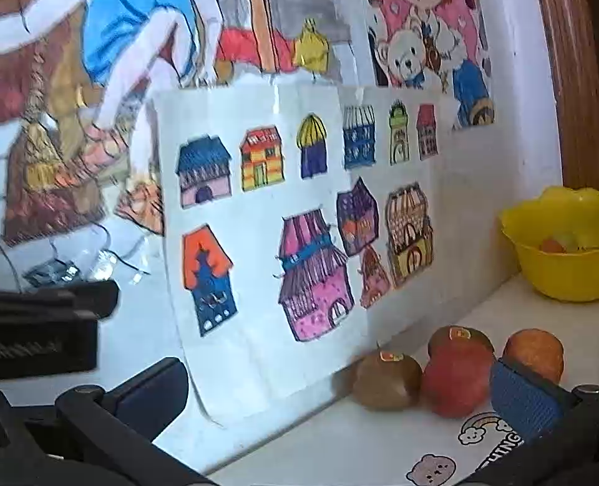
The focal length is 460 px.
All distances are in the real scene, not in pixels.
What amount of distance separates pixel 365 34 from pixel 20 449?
0.47 m

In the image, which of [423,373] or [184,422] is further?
[423,373]

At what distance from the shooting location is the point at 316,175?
0.41 meters

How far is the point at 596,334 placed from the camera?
446 mm

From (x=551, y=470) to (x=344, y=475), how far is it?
0.31m

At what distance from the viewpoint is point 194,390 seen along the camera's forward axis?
0.35 m

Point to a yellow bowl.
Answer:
(577,250)

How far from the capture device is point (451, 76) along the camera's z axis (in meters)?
0.54

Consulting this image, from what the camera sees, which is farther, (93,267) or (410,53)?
(410,53)

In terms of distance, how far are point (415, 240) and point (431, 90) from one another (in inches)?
6.85

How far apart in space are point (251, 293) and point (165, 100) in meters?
0.17

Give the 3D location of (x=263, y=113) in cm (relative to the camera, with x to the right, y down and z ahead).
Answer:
(-3.0, -10.4, 36.5)

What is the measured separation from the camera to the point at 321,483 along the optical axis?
13.02 inches

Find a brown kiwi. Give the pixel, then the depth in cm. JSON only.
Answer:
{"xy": [387, 381], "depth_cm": 39.8}

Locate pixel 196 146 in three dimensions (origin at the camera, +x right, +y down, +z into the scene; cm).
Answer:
(-7.7, -7.1, 33.5)

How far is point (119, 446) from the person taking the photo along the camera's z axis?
0.223 feet

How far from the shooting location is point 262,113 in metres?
0.36

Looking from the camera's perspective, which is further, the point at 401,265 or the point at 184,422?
the point at 401,265

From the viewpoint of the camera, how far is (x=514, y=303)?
0.57 m
